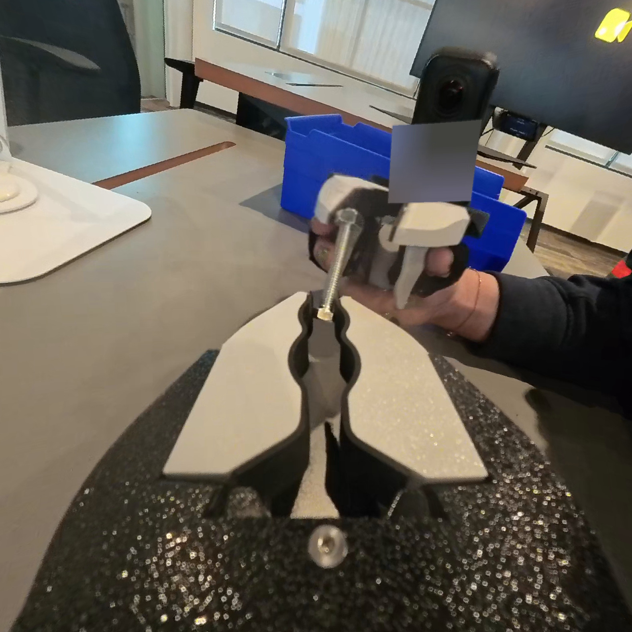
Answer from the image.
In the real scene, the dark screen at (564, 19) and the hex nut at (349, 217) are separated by 2.98 m, point to point.
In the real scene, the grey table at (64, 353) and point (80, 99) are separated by 1.09 m, point to point.
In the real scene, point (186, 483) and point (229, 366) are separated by 0.03 m, point to point.
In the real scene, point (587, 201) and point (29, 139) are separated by 4.61 m, point to point.
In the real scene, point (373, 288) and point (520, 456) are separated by 0.16 m, point to point.
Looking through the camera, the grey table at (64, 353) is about 0.19 m away.
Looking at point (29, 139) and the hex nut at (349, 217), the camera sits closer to the hex nut at (349, 217).
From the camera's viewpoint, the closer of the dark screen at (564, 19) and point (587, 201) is the dark screen at (564, 19).
